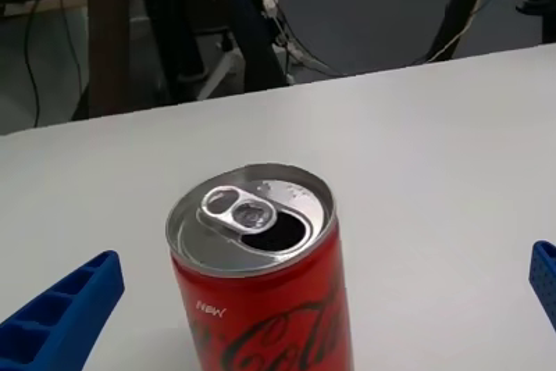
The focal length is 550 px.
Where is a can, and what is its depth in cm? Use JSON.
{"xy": [260, 274], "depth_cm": 14.7}
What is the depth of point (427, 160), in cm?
36.4
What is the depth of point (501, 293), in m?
0.254
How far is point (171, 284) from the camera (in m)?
0.280
